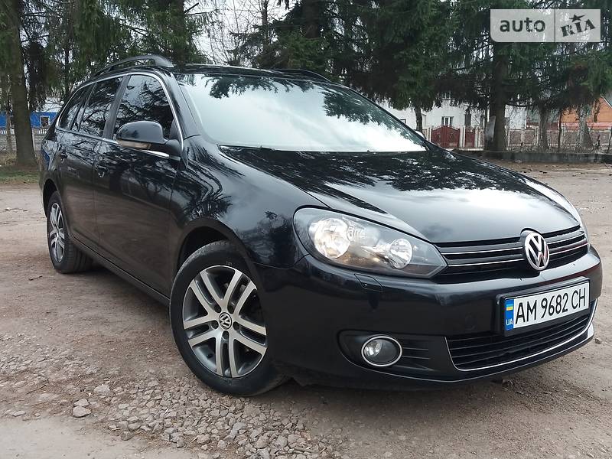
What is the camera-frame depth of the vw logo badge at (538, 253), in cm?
180.7
